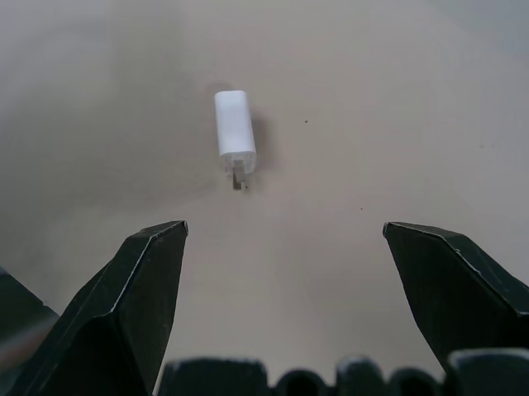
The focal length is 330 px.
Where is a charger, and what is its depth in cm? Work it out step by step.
Pixel: (234, 133)
Edges: (229, 91), (242, 189)
Size in the image = sqrt((242 - 229)**2 + (189 - 91)**2) = 99 px
Real size ~ 6.8 cm
Depth = focal length * real size / size in the image = 330 * 6.8 / 99 = 22.7 cm
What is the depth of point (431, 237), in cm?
7.8
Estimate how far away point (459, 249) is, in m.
0.070
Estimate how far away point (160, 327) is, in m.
0.076
